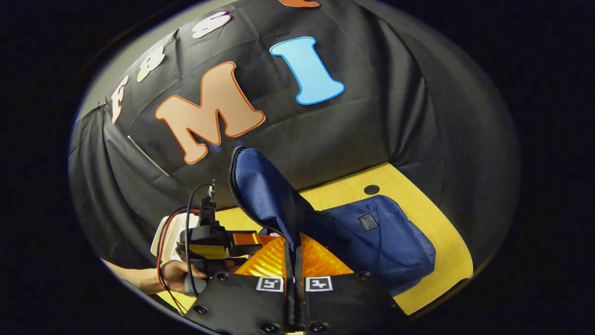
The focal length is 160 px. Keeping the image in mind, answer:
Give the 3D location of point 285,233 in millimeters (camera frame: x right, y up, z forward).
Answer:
(-9, -59, 109)

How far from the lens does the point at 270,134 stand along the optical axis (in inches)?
17.14

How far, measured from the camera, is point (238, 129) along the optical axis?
41.5 cm

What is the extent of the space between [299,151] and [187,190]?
0.525 meters

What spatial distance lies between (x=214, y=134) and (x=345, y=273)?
48.7 centimetres

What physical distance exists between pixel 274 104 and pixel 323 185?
356 mm

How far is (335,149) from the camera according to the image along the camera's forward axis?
0.470 metres

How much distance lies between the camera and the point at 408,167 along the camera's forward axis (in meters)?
0.499

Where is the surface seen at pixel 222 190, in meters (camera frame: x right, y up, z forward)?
(-0.304, -0.103, 0.553)

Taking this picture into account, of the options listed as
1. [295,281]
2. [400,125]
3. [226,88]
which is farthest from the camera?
[400,125]

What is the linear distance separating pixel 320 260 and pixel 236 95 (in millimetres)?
457

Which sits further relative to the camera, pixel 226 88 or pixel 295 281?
pixel 226 88

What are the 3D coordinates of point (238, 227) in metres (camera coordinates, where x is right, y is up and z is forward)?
(-0.241, -0.277, 0.539)

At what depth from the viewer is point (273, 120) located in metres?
0.413

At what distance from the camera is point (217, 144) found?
1.418ft

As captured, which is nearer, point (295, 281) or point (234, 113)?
point (295, 281)

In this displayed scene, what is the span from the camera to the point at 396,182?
16.23 inches

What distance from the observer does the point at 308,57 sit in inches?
12.69

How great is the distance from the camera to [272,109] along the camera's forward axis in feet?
1.306

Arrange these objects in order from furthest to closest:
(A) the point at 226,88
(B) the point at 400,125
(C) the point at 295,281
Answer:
(B) the point at 400,125, (A) the point at 226,88, (C) the point at 295,281

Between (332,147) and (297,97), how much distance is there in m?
0.200

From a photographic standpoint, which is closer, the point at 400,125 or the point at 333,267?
the point at 333,267

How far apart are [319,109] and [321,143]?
0.119m
